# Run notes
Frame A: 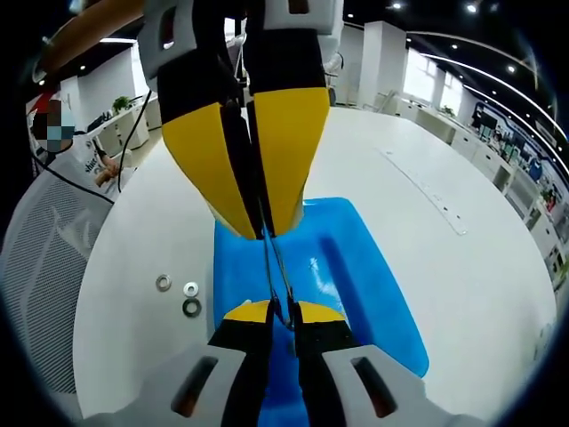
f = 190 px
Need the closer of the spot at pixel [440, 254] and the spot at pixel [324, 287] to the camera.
The spot at pixel [324, 287]
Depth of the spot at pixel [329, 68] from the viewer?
About 2033mm
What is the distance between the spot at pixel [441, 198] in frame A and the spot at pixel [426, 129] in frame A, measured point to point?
About 2959mm
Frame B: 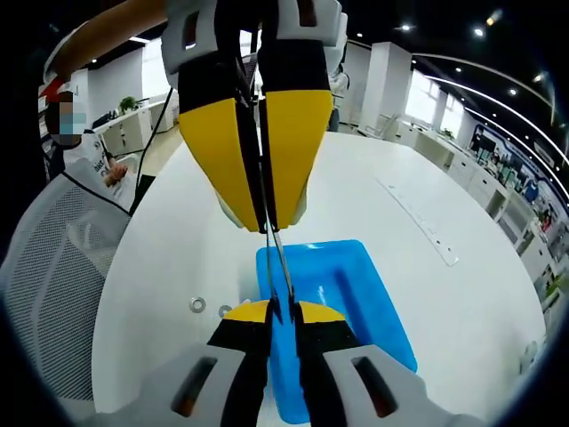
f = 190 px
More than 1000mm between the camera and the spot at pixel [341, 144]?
Nope
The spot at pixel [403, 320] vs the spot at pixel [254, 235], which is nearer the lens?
The spot at pixel [403, 320]
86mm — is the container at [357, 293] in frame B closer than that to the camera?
Nope
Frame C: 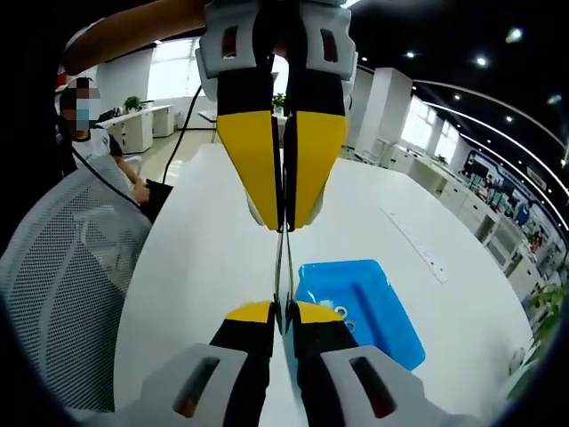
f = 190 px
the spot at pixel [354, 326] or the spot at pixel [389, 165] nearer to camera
The spot at pixel [354, 326]
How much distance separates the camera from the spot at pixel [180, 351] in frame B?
About 133mm
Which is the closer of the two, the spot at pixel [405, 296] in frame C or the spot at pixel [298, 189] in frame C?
The spot at pixel [298, 189] in frame C
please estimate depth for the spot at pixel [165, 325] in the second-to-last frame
About 150mm
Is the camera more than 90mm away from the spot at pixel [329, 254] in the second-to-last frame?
Yep
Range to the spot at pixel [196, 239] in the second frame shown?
About 254mm
